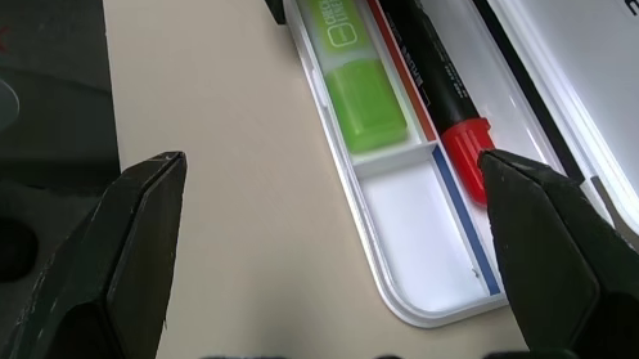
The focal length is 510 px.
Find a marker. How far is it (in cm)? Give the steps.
Pixel: (454, 115)
Edge pixels: (418, 87), (455, 70)
Apparent size = √((455 - 418)² + (87 - 70)²) = 41 px
Actual size ≈ 1.7 cm
Distance = focal length × actual size / apparent size = 510 × 1.7 / 41 = 21.1 cm
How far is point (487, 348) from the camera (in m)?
0.17
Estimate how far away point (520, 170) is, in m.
0.10
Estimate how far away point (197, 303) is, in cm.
18.7
